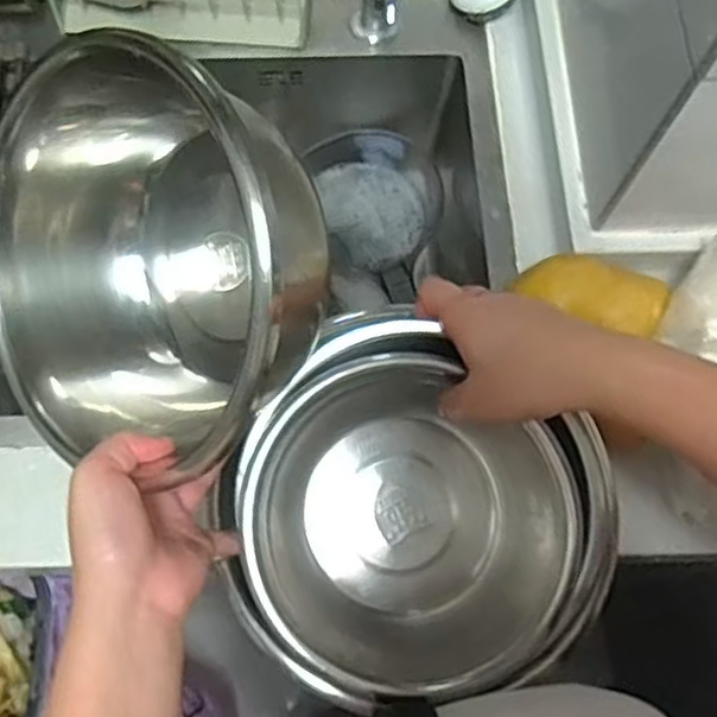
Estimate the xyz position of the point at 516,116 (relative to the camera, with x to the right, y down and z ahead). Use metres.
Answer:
(0.142, -0.217, 0.726)

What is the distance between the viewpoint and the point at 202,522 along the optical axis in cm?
49.4

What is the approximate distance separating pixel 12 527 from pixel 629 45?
0.670 meters

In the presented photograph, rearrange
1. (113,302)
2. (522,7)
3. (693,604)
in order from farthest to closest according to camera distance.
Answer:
(693,604), (522,7), (113,302)

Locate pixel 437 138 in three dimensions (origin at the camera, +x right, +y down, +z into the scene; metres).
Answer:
(0.083, -0.233, 0.849)

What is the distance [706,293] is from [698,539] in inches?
6.86

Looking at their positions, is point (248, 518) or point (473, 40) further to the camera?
point (473, 40)

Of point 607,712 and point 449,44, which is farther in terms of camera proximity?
point 449,44

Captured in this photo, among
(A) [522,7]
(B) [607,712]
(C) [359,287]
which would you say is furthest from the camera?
(C) [359,287]

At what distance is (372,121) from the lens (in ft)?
2.889

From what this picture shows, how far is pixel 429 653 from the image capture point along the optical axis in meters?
0.482

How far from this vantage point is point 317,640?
18.53 inches

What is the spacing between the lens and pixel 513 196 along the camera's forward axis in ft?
2.315

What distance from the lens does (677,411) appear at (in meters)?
0.385

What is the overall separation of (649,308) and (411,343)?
22.4 cm

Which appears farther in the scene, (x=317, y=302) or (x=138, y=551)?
(x=317, y=302)

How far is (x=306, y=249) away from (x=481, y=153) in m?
0.350

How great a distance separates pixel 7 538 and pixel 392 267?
0.431 meters

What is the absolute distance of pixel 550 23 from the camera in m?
0.713

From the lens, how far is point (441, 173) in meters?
0.842

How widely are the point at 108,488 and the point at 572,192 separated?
0.440 meters

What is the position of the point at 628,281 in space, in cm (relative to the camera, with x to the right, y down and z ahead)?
(20.1, -5.8, 61.5)

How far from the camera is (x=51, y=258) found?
1.604ft
